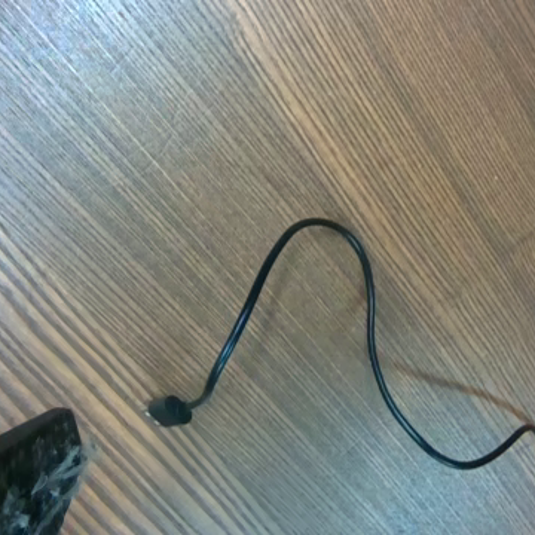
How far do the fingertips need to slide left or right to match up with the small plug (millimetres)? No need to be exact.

left by 68

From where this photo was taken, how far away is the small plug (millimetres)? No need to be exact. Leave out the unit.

224

